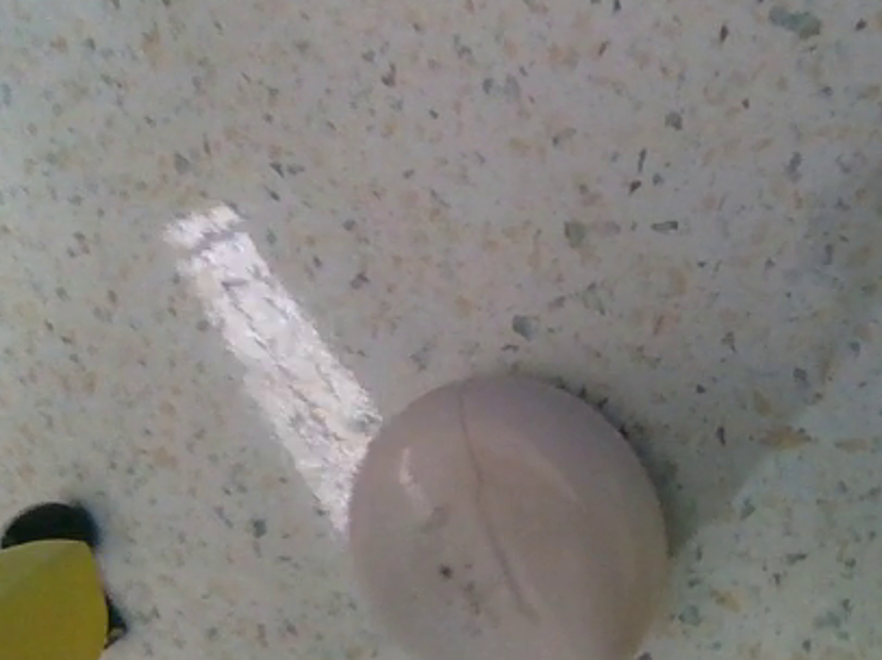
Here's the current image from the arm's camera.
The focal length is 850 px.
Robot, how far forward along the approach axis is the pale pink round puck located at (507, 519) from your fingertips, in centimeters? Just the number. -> 2.2
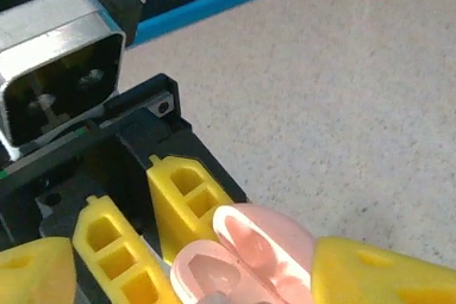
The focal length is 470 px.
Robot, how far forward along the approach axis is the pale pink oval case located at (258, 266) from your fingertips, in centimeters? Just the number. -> 3.9
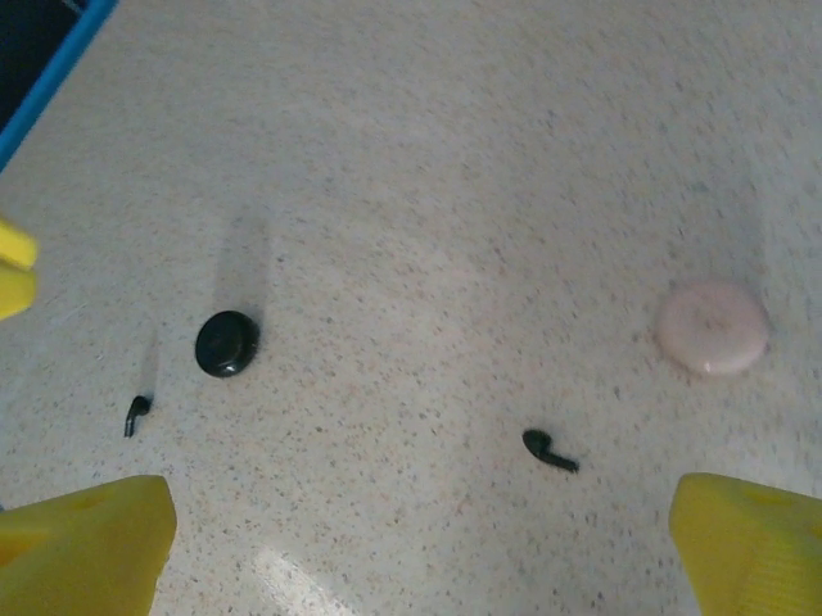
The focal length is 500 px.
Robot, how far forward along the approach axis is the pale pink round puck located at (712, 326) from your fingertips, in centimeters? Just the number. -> 14.7
